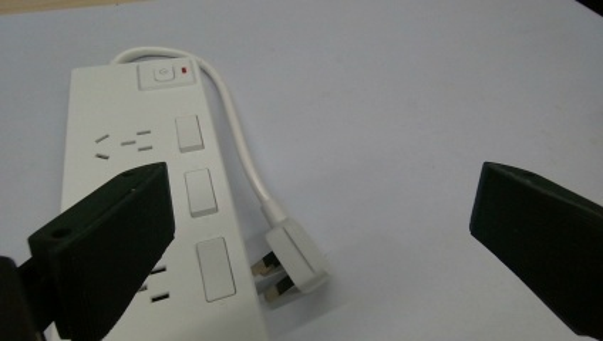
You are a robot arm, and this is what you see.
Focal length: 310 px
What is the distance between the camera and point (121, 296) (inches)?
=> about 2.7 inches
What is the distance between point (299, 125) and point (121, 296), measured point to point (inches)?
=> about 7.4 inches
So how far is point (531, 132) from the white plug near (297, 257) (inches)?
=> about 10.2 inches
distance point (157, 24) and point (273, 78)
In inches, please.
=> about 5.0 inches
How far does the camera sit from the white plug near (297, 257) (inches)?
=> about 5.9 inches
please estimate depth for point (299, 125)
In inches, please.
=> about 9.5 inches
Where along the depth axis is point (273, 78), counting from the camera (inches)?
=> about 10.6 inches
